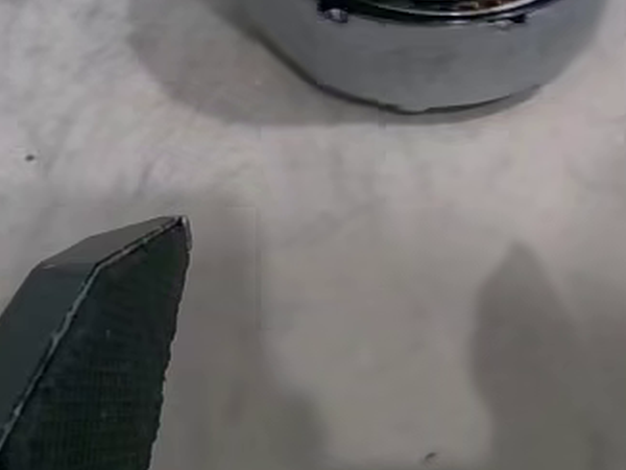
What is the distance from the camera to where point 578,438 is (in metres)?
0.112

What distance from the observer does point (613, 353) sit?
11.9 centimetres

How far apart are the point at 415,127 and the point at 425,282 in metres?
0.037

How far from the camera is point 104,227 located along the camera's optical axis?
136 mm

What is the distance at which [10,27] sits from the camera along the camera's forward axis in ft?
0.556

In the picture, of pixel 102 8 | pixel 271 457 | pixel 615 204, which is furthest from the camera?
pixel 102 8

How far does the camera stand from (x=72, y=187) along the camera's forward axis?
14.2 centimetres

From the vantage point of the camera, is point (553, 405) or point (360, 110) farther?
point (360, 110)

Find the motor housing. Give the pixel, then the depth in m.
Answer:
(425, 35), 0.137 m

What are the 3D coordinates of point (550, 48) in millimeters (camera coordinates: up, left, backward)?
(38, -48, -149)

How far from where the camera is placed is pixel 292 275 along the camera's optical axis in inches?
5.08

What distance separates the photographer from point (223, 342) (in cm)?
12.1

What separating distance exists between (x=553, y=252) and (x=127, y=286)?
0.255 ft

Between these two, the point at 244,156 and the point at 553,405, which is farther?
the point at 244,156

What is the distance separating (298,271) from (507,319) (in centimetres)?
3.6

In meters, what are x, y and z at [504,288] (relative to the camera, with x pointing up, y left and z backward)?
(-0.009, -0.032, -0.127)

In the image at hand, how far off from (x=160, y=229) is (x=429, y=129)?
0.068 metres

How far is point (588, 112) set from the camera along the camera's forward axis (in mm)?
152
